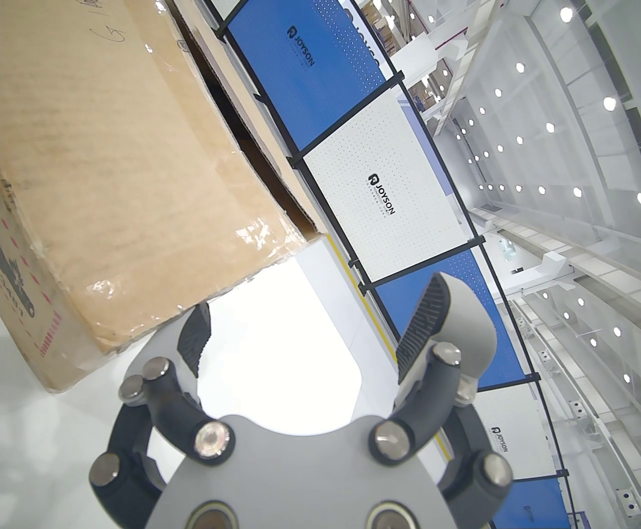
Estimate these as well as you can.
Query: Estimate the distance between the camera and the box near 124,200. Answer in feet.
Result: 0.4 ft
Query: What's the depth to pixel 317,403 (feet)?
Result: 1.3 ft
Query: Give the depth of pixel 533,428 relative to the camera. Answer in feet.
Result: 7.5 ft
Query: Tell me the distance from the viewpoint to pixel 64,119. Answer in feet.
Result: 0.3 ft
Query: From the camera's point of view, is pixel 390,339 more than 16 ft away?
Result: no
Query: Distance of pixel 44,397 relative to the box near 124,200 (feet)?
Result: 0.6 ft
